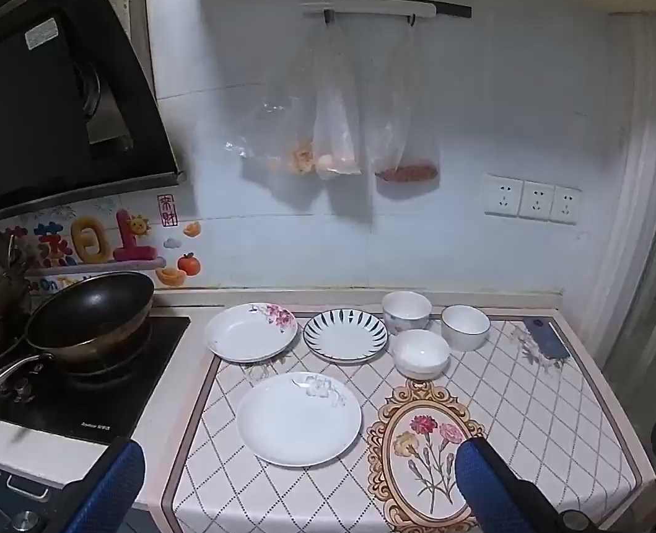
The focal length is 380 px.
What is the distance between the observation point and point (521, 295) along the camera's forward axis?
0.892 m

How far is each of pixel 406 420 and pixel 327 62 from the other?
644 millimetres

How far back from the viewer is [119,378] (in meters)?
0.661

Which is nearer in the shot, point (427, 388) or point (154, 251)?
point (427, 388)

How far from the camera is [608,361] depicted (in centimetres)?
76.2

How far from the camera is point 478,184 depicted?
77.4 cm

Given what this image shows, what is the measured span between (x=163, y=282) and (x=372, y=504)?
0.732m

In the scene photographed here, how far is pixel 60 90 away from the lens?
0.466 meters

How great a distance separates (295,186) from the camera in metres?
0.792

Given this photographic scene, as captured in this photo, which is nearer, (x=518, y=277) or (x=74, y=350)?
(x=74, y=350)

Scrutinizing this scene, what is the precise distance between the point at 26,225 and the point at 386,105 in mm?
966

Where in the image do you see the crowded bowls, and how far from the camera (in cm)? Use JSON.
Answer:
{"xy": [421, 353], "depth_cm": 71.4}

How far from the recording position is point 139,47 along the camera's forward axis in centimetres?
59.6

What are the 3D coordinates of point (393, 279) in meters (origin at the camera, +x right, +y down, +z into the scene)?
(0.154, 0.029, 0.894)

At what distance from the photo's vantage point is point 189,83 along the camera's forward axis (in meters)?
0.679

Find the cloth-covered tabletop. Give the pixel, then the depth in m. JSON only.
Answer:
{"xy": [511, 403], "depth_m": 0.618}

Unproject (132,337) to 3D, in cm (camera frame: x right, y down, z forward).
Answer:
(-37.6, 12.8, 65.4)

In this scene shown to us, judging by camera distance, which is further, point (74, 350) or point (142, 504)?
point (74, 350)

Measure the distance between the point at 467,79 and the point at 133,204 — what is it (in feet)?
2.555
